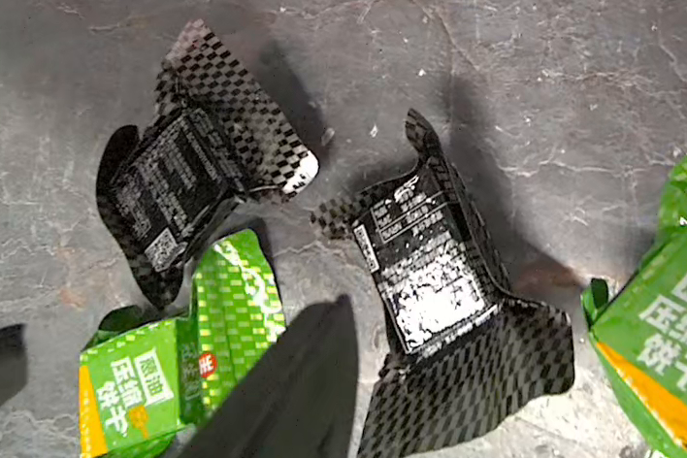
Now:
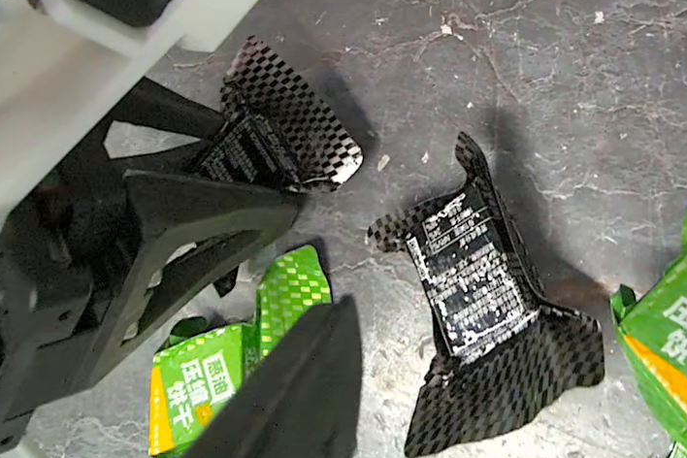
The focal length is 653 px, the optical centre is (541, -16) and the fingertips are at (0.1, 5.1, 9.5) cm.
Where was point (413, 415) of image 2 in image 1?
[368, 414]
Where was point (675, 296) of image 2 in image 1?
[653, 295]
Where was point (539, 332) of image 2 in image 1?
[503, 327]
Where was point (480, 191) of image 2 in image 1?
[434, 173]
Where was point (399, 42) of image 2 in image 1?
[340, 1]
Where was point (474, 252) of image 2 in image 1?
[429, 241]
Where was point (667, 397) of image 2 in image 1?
[644, 411]
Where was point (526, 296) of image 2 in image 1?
[487, 289]
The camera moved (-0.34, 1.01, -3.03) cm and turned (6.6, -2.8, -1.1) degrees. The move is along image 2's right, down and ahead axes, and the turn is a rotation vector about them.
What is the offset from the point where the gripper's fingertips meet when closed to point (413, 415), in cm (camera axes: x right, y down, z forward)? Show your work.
Same point in image 1: (368, 414)
Lens distortion: small
Without the rotation = (368, 414) rotated by (-6.6, 2.8, 1.1) degrees = (379, 521)
Shift in y = 521 - 415 = 106 px
Pixels from centre = 521 - (-16) = 537 px
Depth = (focal length × move down - pixels from centre × move ahead) / shift = (653 × 1.01 - 537 × (-3.03)) / 106 = (659.53 - (-1627.11)) / 106 = 2286.64 / 106 = 21.6 cm
Right of the camera ≈ -4.2 cm
Down from the camera ≈ 13.3 cm
Offset = (right, down, depth) - fingertips = (-4.2, 13.3, 21.6) - (0.1, 5.1, 9.5) = (-4.3, 8.2, 12.1) cm
Would closing now pinch that exact spot? no
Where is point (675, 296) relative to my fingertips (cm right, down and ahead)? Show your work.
Same point in image 1: (653, 295)
Lens distortion: small
Without the rotation = (653, 295) rotated by (-6.6, 2.8, 1.1) degrees = (688, 399)
Shift in y = 399 - 296 = 103 px
Pixels from centre = 399 - (-16) = 415 px
Depth = (focal length × move down - pixels from centre × move ahead) / shift = (653 × 1.01 - 415 × (-3.03)) / 103 = (659.53 - (-1257.45)) / 103 = 1916.98 / 103 = 18.6 cm
Right of the camera ≈ 3.8 cm
Down from the camera ≈ 8.3 cm
Offset = (right, down, depth) - fingertips = (3.8, 8.3, 18.6) - (0.1, 5.1, 9.5) = (3.7, 3.2, 9.1) cm
Would closing now pinch that exact spot? no
